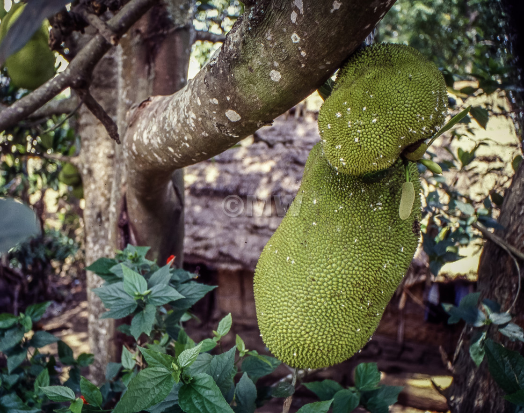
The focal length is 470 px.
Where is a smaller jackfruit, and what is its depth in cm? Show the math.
Pixel: (380, 107)
Opposite edges: (330, 163), (426, 59)
Size in pixels = √((426 - 330)² + (163 - 59)²) = 142 px
True size ≈ 23.9 cm
Depth = focal length × true size / size in pixels = 470 × 23.9 / 142 = 79.1 cm
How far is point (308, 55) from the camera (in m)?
0.76
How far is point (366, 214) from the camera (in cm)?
88.7
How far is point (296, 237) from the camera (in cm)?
90.2
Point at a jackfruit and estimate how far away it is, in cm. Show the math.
Pixel: (334, 263)
Opposite edges: (287, 363), (398, 159)
Size in pixels = √((398 - 287)² + (363 - 159)²) = 232 px
True size ≈ 43.9 cm
Depth = focal length × true size / size in pixels = 470 × 43.9 / 232 = 88.9 cm
